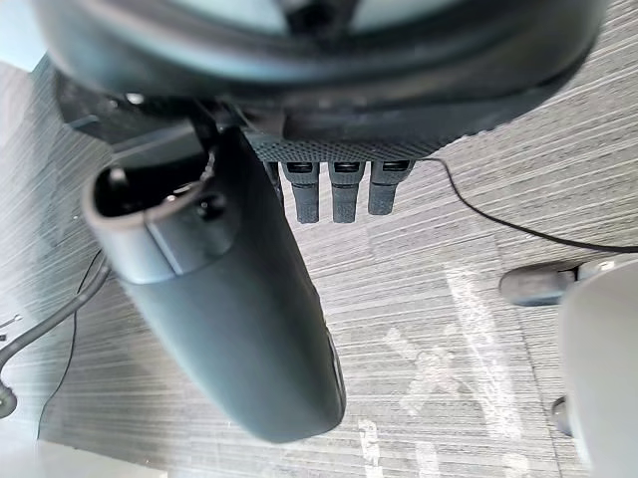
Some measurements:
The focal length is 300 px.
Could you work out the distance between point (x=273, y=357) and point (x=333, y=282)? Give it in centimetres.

It comes to 67.8 centimetres.

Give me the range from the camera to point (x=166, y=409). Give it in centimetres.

Maybe 102.4 centimetres.

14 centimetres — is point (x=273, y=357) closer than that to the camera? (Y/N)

Y

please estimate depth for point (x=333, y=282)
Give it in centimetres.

I'd estimate 73.7 centimetres.

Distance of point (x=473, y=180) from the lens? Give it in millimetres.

Point (x=473, y=180) sits about 589 millimetres away.

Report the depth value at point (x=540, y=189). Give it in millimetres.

Maybe 534 millimetres.

